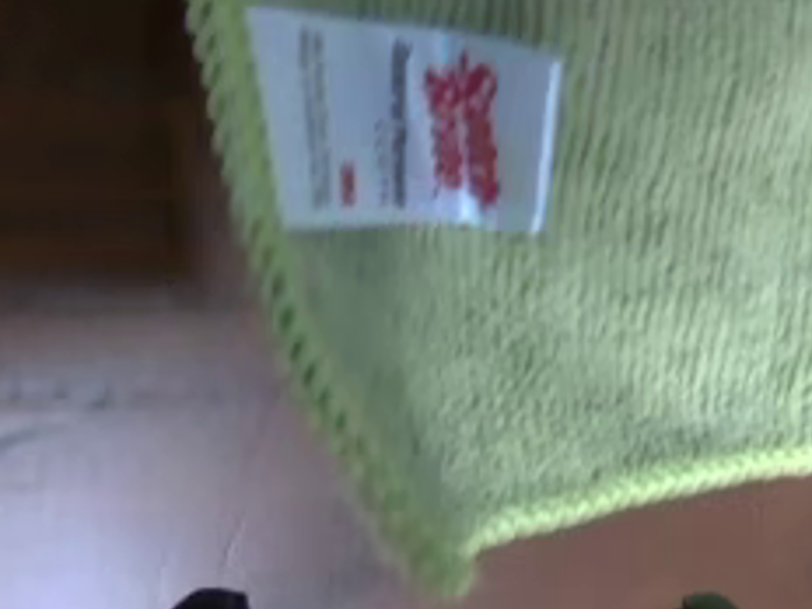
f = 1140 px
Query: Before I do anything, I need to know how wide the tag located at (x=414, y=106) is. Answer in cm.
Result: approximately 2.2 centimetres
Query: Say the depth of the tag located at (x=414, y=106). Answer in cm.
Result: approximately 12.5 centimetres
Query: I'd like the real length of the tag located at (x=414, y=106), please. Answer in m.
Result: approximately 0.034 metres
